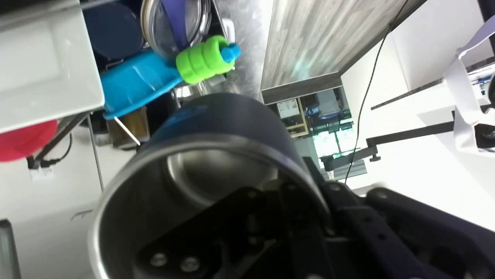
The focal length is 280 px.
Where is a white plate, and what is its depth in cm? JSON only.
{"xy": [50, 83], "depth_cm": 25.5}
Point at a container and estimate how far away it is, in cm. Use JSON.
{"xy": [198, 175], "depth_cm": 19.8}
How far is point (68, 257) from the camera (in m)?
0.68
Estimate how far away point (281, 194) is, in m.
0.12
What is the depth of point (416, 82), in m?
3.14
